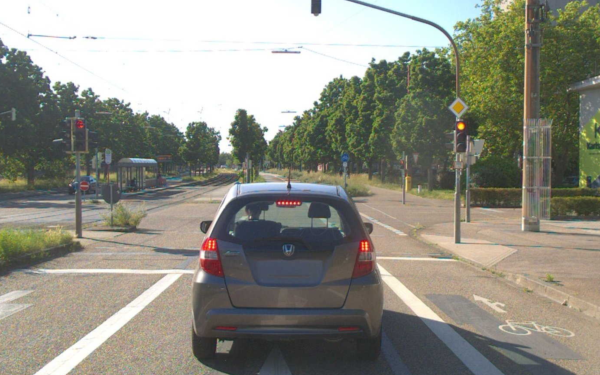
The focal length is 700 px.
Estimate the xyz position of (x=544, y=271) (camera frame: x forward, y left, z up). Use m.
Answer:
(11.85, -4.16, -1.36)

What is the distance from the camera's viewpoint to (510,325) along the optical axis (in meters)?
7.89

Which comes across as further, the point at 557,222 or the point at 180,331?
the point at 557,222

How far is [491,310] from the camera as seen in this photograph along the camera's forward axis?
8.84m

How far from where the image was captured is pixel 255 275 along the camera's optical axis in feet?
18.6

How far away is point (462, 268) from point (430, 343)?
22.1ft

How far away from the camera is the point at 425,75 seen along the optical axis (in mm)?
54496

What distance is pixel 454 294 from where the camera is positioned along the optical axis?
10.1m

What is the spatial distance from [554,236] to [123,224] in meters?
13.2

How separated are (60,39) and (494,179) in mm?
35116

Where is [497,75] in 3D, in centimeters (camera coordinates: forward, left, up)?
(5532, -1570, 844)

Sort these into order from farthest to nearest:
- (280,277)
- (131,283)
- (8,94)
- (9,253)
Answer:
(8,94) → (9,253) → (131,283) → (280,277)

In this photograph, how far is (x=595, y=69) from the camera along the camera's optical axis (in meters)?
51.1

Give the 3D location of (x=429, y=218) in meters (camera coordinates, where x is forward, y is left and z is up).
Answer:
(30.12, -5.57, -1.29)

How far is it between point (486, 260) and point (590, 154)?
40990mm

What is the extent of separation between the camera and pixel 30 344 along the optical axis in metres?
6.65

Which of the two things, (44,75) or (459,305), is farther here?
(44,75)

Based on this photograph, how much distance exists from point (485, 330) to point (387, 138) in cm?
5902

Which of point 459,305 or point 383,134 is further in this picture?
point 383,134

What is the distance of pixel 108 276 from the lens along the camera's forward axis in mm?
11454

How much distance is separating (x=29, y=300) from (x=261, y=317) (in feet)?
15.8

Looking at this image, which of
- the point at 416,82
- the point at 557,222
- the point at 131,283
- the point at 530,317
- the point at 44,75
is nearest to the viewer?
the point at 530,317

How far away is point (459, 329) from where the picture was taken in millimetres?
7705
